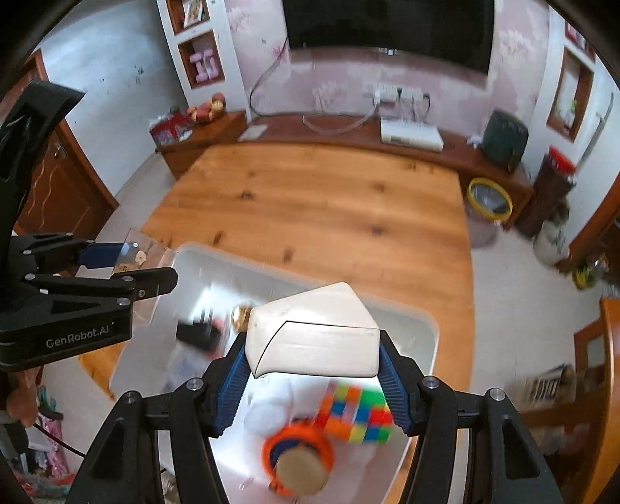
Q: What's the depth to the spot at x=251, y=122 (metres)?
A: It's roughly 1.263 metres from the lens.
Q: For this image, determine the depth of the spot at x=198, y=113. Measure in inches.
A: Looks like 40.4 inches.
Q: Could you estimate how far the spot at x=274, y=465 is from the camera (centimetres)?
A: It's roughly 18.0 centimetres from the lens.
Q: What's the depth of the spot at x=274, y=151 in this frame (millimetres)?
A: It's roughly 507 millimetres from the lens.
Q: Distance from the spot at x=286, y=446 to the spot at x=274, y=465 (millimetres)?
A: Looks like 27 millimetres.
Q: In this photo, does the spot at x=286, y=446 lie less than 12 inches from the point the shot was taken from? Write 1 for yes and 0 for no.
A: 1
